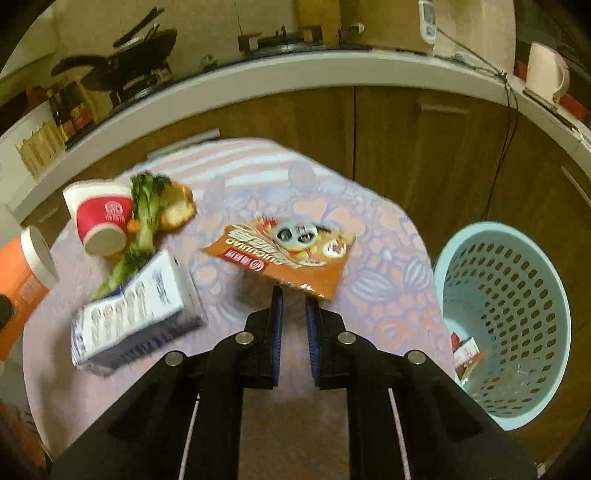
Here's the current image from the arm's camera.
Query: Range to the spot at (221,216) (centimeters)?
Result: 21.0 cm
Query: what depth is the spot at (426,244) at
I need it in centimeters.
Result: 68.1 cm
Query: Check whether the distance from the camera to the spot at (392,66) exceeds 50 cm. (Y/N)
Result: N
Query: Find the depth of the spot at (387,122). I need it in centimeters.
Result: 34.9 cm
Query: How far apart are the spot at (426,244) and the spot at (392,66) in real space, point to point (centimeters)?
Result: 59.1 cm
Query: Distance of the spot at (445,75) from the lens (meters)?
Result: 0.255 m
